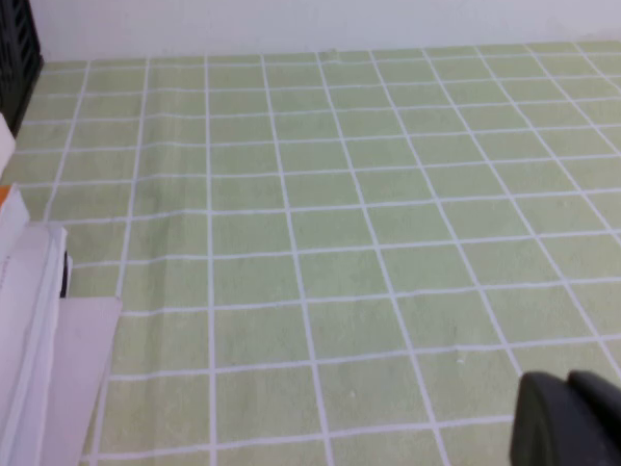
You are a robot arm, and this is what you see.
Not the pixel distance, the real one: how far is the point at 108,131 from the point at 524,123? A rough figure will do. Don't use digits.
twenty-seven centimetres

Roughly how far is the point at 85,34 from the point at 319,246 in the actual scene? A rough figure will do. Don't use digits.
twenty-six centimetres

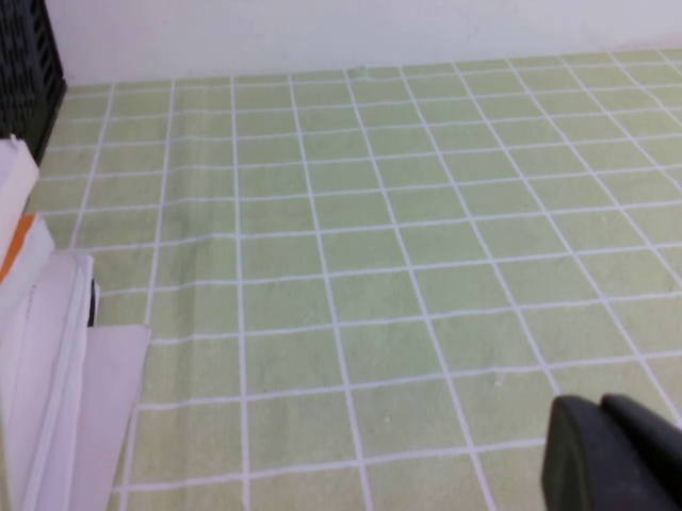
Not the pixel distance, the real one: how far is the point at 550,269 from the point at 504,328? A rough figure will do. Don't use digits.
five centimetres

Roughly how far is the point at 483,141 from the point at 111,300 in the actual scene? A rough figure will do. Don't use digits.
twenty-four centimetres

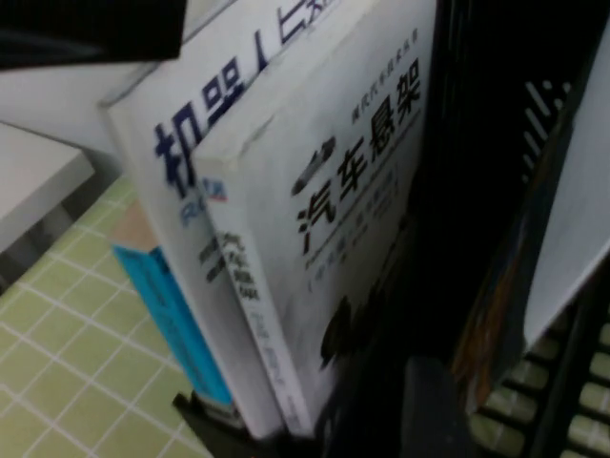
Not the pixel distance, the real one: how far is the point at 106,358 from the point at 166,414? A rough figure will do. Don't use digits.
seven centimetres

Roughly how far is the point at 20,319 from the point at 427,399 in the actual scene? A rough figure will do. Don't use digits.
forty-four centimetres

